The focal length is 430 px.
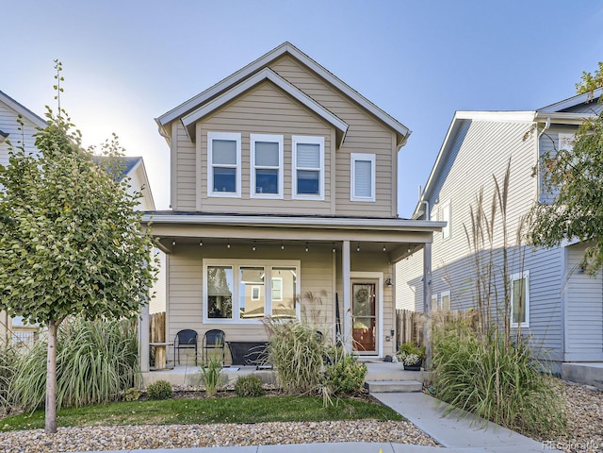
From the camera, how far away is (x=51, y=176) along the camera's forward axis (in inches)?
202

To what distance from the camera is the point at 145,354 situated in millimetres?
8055

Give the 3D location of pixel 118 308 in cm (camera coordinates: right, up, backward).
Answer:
(-230, -102, -546)

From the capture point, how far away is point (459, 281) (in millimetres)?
15805

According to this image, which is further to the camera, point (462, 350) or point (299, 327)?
point (299, 327)

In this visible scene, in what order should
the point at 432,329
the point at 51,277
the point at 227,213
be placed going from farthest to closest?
1. the point at 227,213
2. the point at 432,329
3. the point at 51,277

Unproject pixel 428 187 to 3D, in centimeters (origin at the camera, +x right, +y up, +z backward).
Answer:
(573, 177, -1962)

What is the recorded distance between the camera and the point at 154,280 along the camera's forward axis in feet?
19.8

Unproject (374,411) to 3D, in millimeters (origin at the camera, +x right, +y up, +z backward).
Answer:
(1055, -2674, -6273)

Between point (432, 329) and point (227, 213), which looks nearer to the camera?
point (432, 329)

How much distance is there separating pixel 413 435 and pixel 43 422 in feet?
16.0

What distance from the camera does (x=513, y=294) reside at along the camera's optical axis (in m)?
13.2

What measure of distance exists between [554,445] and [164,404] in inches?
210

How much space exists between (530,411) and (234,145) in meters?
7.93

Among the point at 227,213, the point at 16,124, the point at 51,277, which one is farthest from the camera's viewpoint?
the point at 16,124

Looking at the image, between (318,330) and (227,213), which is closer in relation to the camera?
(318,330)

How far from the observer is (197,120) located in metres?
10.1

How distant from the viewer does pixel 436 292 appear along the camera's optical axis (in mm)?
18016

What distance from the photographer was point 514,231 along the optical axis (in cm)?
1273

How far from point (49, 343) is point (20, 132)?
10.5 metres

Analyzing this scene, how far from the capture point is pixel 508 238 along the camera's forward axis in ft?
43.3

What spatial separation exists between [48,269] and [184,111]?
6680 millimetres

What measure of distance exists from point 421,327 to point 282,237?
3.66 metres
